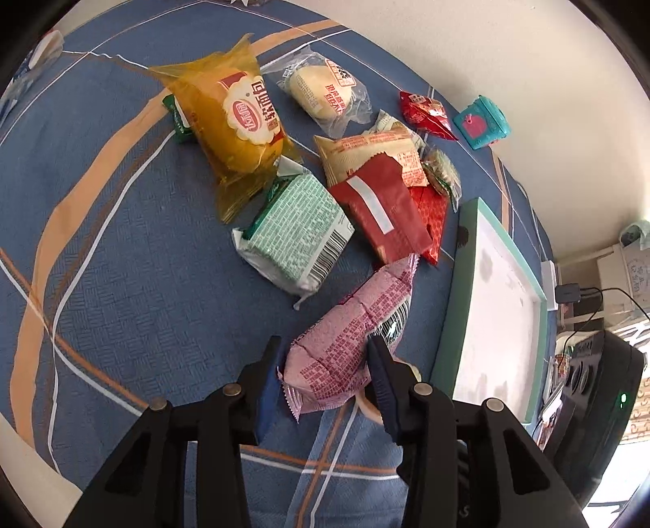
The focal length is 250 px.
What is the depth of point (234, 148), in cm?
11.4
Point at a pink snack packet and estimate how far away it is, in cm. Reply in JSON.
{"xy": [326, 367], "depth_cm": 11.1}
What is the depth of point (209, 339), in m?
0.126
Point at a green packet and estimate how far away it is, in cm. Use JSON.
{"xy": [301, 232], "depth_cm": 13.2}
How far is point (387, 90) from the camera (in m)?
0.258
